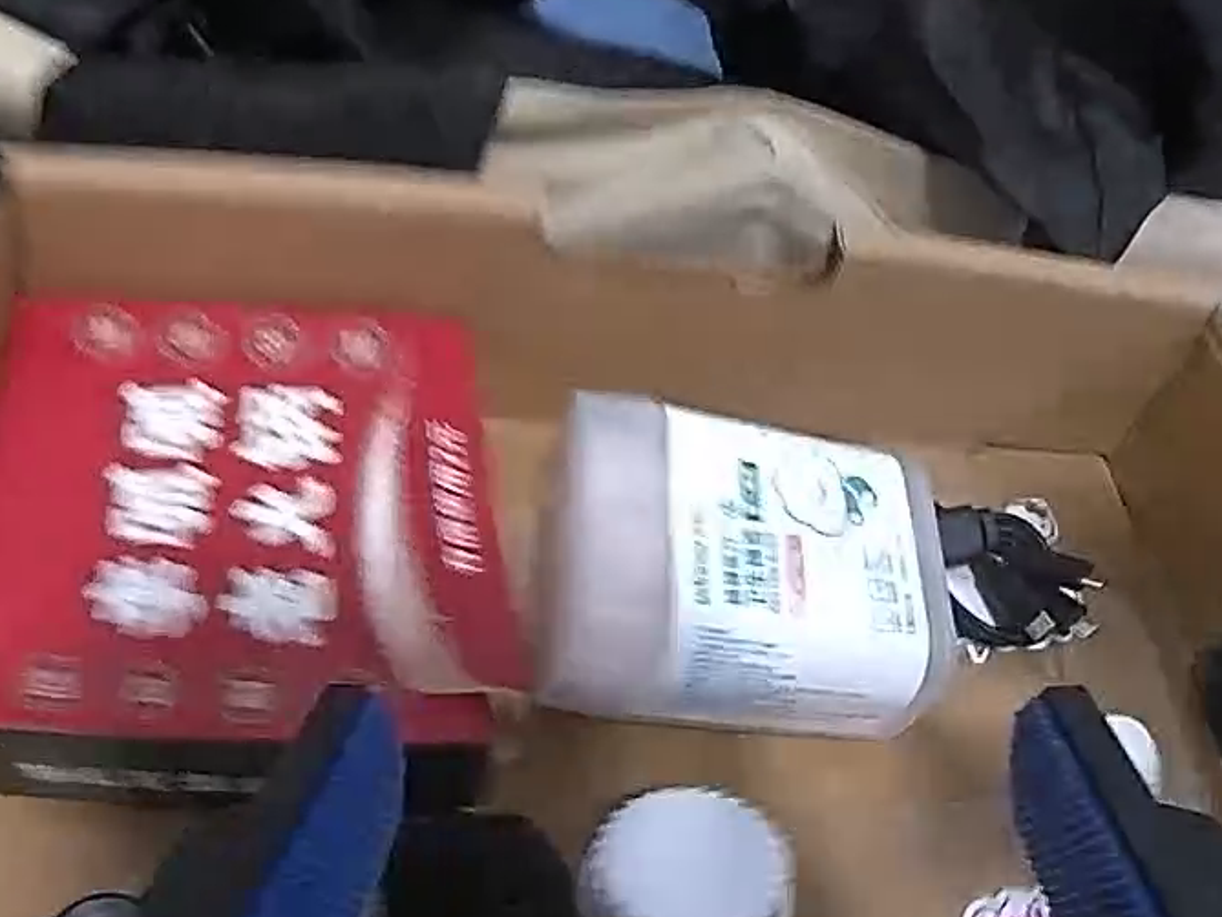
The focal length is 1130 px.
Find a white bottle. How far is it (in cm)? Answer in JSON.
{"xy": [733, 572], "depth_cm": 21.5}
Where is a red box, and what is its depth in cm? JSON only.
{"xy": [216, 514], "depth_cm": 20.3}
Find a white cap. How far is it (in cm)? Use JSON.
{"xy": [684, 877], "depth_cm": 19.3}
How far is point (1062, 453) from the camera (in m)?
0.33
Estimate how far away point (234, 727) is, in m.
0.17
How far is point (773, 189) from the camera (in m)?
0.37
